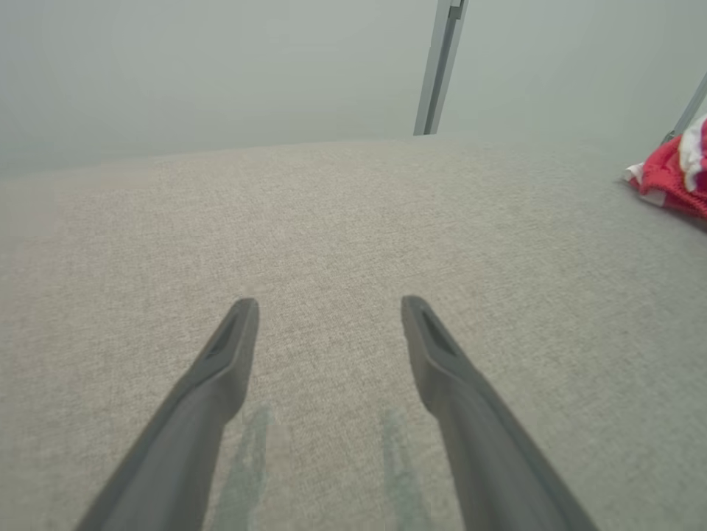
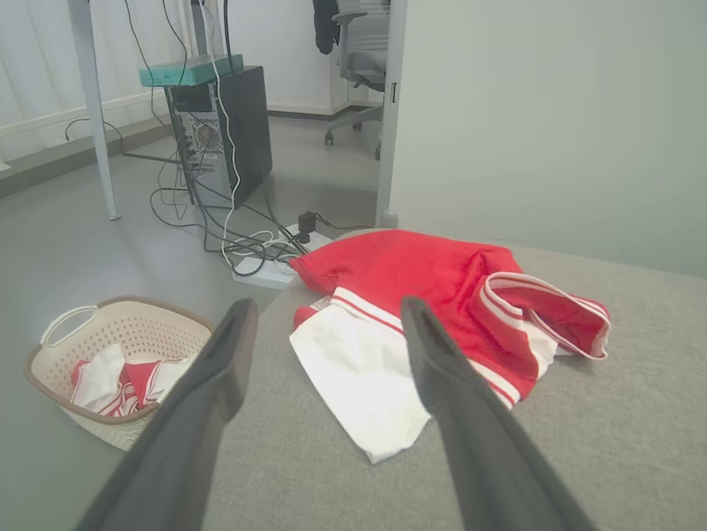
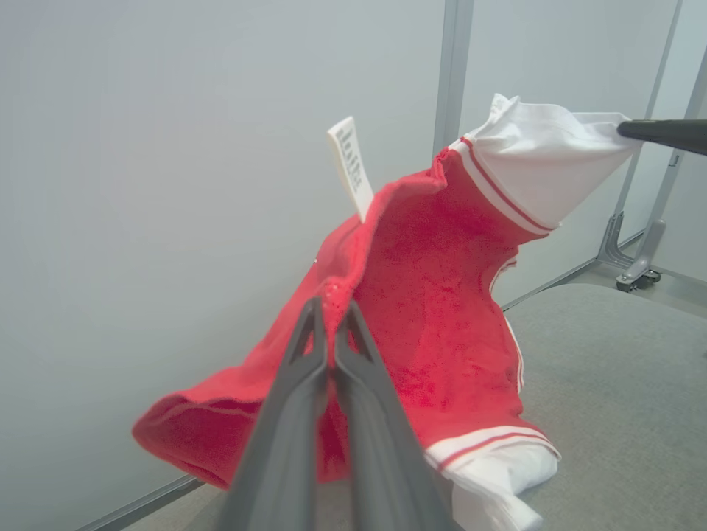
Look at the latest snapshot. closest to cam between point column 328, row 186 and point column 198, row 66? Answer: point column 198, row 66
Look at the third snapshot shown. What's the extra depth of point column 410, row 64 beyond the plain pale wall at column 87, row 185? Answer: 21.2 cm
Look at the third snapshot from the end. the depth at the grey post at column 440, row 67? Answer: 71.4 cm
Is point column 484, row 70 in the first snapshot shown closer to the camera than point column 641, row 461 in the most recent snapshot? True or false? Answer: false
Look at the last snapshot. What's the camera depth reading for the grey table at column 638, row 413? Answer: 39.2 cm
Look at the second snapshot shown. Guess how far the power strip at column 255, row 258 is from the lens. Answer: 114.1 cm
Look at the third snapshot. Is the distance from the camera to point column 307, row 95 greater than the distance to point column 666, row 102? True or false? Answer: false
